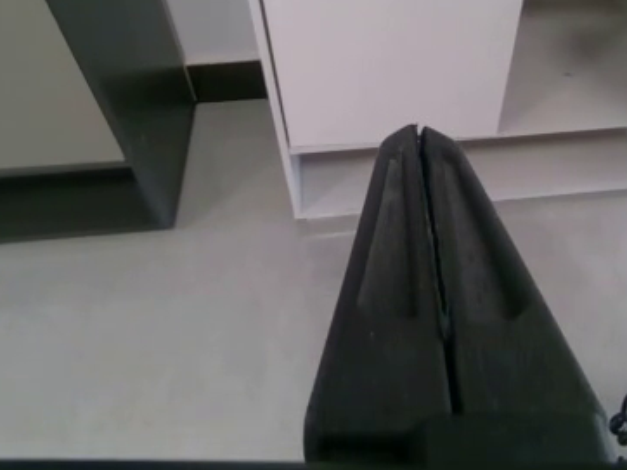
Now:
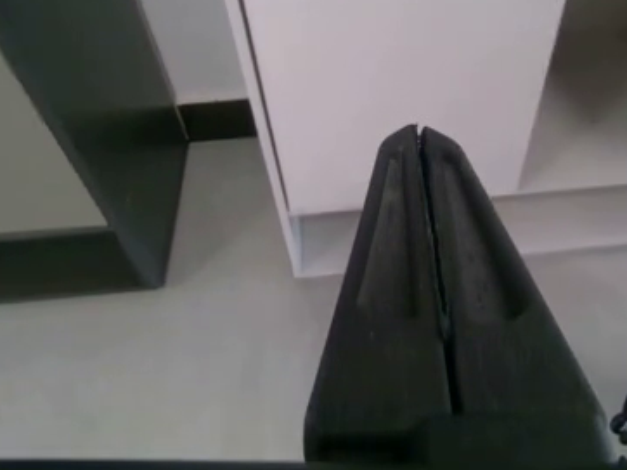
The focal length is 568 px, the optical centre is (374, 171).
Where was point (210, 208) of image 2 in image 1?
[217, 161]
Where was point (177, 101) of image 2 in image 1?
[186, 62]
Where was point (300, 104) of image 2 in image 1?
[301, 44]
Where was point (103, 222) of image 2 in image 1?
[121, 158]
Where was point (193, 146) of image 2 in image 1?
[200, 107]
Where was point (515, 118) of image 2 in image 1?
[494, 60]
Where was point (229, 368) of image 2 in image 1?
[235, 297]
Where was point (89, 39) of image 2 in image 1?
out of view
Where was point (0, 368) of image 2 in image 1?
[26, 297]
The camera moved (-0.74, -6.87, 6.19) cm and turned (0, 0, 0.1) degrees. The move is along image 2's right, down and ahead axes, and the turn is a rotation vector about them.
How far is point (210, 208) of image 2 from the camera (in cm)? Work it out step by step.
Match in image 1: (217, 161)
Lens distortion: small
With the camera's turn undone = (217, 161) rotated by (0, 0, -0.1) degrees = (217, 161)
Shift in y = 161 - 208 = -47 px
Pixels from centre = 161 - 171 = -10 px
Depth = (focal length * move down - pixels from centre * move ahead) / shift = (568 * (-6.87) - (-10) * 6.19) / (-47) = (-3902.16 - (-61.9)) / (-47) = -3840.26 / (-47) = 81.7 cm
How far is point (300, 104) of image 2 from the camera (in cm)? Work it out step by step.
Match in image 1: (301, 44)
Lens distortion: small
With the camera's turn undone = (301, 44) rotated by (0, 0, -0.1) degrees = (301, 44)
Shift in y = 44 - 104 = -60 px
Pixels from centre = 44 - 171 = -127 px
Depth = (focal length * move down - pixels from centre * move ahead) / shift = (568 * (-6.87) - (-127) * 6.19) / (-60) = (-3902.16 - (-786.13)) / (-60) = -3116.03 / (-60) = 51.9 cm
